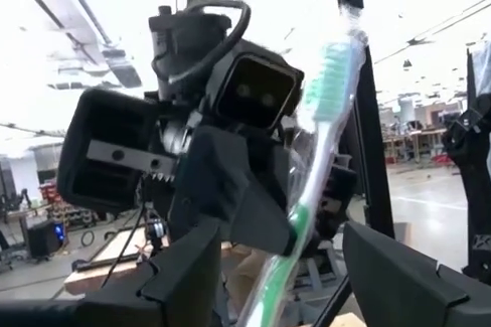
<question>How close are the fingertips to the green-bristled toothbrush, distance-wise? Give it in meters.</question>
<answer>Approximately 0.049m.</answer>
